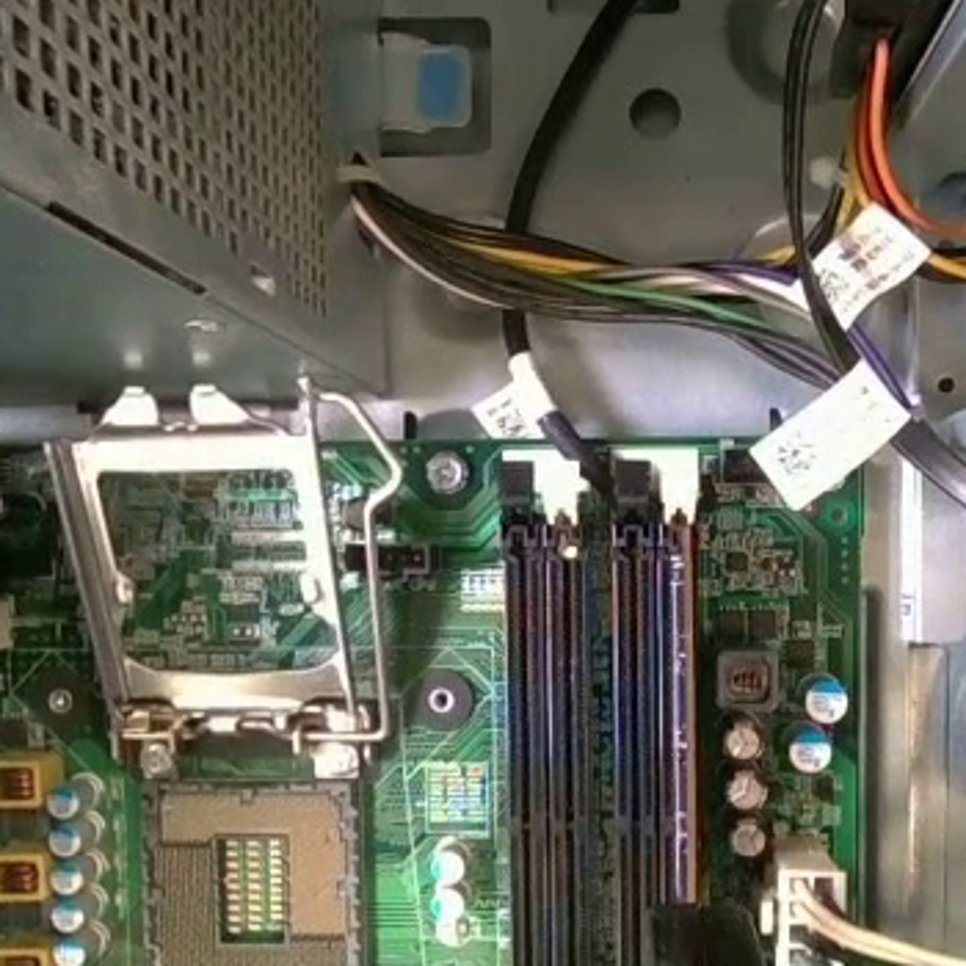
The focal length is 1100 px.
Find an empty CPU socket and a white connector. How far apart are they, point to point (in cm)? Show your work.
Empty CPU socket: pixel (252, 881), depth ≈ 21.2 cm
White connector: pixel (804, 906), depth ≈ 18.6 cm
Gap across the image ≈ 10.3 cm
Depth gap = 21.2 - 18.6 = 2.6 cm
Total distance = √(gap across the image² + depth gap²) = √(10.3² + 2.6²) = 10.6 cm
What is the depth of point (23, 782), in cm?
20.6
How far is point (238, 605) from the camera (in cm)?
21.0
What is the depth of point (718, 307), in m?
0.199
